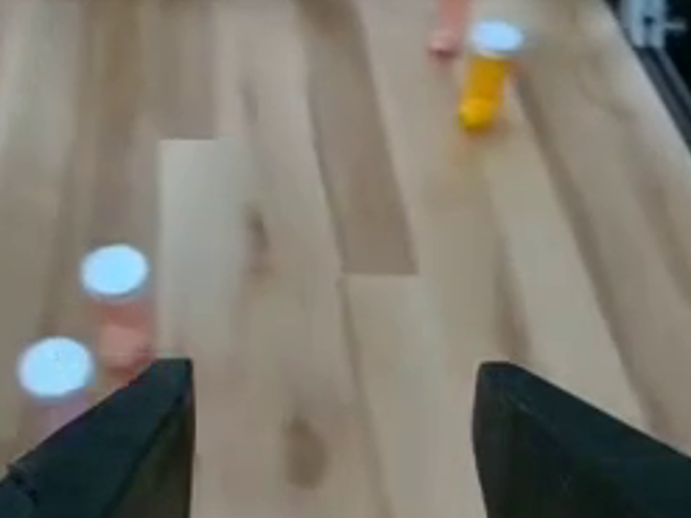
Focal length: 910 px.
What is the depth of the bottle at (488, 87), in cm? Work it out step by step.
Actual span ≈ 6.4 cm
Opposite edges: (482, 129), (498, 24)
Span in the image = √((498 - 482)² + (129 - 24)²) = 106 px
Depth = focal length · actual span / span in the image = 910 · 6.4 / 106 = 54.9 cm
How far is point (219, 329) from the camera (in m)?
0.431
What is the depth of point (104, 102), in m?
0.540
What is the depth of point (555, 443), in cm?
8.3
